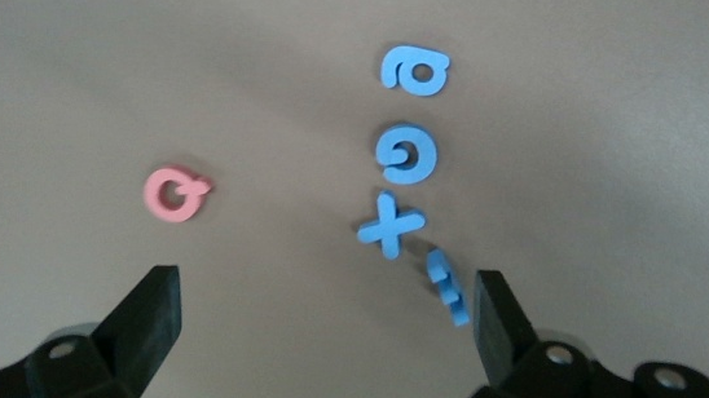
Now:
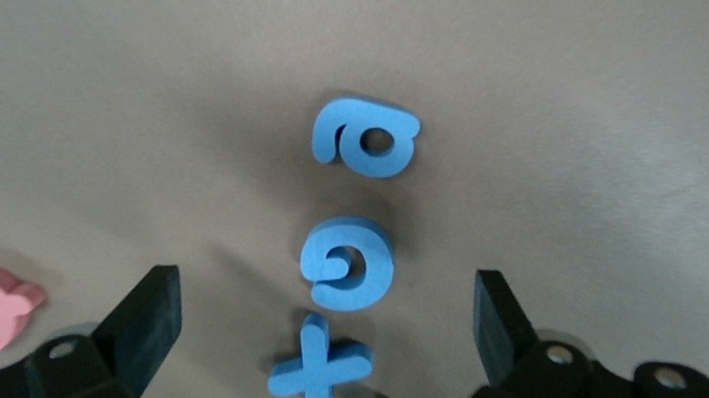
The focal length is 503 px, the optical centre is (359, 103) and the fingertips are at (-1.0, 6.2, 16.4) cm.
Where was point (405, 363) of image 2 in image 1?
[448, 223]
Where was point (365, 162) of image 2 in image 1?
[415, 86]
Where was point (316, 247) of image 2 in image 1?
[385, 143]
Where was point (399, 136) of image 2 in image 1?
[436, 68]
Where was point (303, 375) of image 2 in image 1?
[380, 228]
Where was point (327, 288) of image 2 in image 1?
[394, 169]
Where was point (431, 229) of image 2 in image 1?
[461, 131]
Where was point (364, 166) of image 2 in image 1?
[415, 88]
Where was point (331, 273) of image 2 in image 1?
[396, 159]
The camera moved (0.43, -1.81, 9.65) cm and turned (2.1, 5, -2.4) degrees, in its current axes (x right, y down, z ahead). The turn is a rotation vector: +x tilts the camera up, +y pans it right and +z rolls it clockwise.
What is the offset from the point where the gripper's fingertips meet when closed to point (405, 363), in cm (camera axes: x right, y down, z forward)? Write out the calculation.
In image 1: (448, 223)
Lens distortion: small
Without the rotation = (448, 223) rotated by (-2.1, -5, 2.4) degrees = (398, 244)
Parallax in y = 244 - 363 = -119 px
Pixels from centre = 244 - 103 = 141 px
Depth = (focal length · move down - pixels from centre · move ahead) / parallax = (503 · (-1.81) - 141 · 9.65) / (-119) = (-910.43 - 1360.65) / (-119) = -2271.08 / (-119) = 19.1 cm
Right of the camera = (x - centre x) · depth / focal length = (405 - 359) · 19.1 / 503 = 1.7 cm
Down from the camera = (y - centre y) · depth / focal length = (363 - 103) · 19.1 / 503 = 9.9 cm
From the fingertips = (right, down, depth) - fingertips = (1.7, 9.9, 19.1) - (-1.0, 6.2, 16.4) = (2.7, 3.7, 2.7) cm
Would the fingertips close on that exact spot? no
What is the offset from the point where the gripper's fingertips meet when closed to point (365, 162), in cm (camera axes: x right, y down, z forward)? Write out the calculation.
In image 1: (415, 86)
Lens distortion: small
Without the rotation = (415, 86) rotated by (-2.1, -5, 2.4) degrees = (371, 106)
Parallax in y = 106 - 162 = -56 px
Pixels from centre = 106 - 103 = 3 px
Depth = (focal length · move down - pixels from centre · move ahead) / parallax = (503 · (-1.81) - 3 · 9.65) / (-56) = (-910.43 - 28.95) / (-56) = -939.38 / (-56) = 16.8 cm
Right of the camera = (x - centre x) · depth / focal length = (365 - 359) · 16.8 / 503 = 0.2 cm
Down from the camera = (y - centre y) · depth / focal length = (162 - 103) · 16.8 / 503 = 2.0 cm
From the fingertips = (right, down, depth) - fingertips = (0.2, 2.0, 16.8) - (-1.0, 6.2, 16.4) = (1.2, -4.2, 0.4) cm
Would the fingertips close on that exact spot? no
